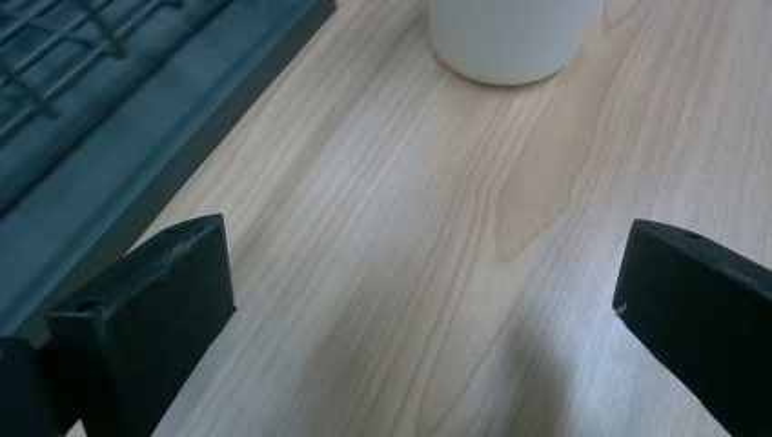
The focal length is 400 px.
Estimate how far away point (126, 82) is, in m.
0.146
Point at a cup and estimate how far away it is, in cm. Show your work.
Pixel: (505, 40)
Opposite edges: (432, 42), (581, 42)
Apparent size = 581 − 432 = 149 px
Real size ≈ 5.8 cm
Depth = focal length × real size ÷ apparent size = 400 × 5.8 ÷ 149 = 15.6 cm
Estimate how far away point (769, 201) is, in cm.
13.3
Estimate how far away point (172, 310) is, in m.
0.066
